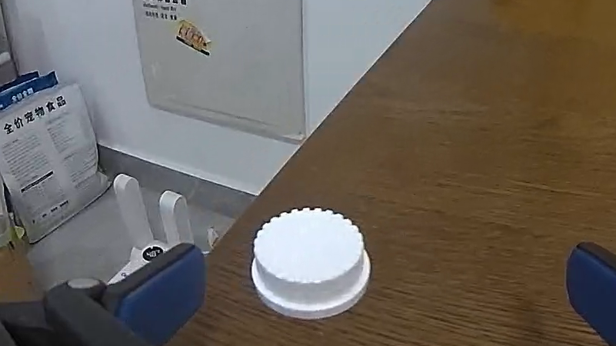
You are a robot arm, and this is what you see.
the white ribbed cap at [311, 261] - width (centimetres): 3.9
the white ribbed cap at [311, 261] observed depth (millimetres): 185
